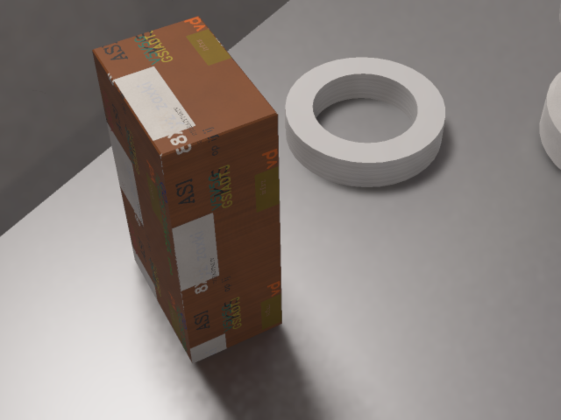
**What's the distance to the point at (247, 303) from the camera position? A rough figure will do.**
Approximately 21 inches.

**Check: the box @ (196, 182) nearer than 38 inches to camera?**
Yes.

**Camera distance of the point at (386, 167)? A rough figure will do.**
Approximately 25 inches.

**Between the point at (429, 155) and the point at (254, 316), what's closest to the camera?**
The point at (254, 316).

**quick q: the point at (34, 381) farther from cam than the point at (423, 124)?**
No.

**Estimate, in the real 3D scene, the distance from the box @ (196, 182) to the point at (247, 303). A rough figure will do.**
Approximately 4 inches.

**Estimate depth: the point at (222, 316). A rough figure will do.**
Approximately 21 inches.

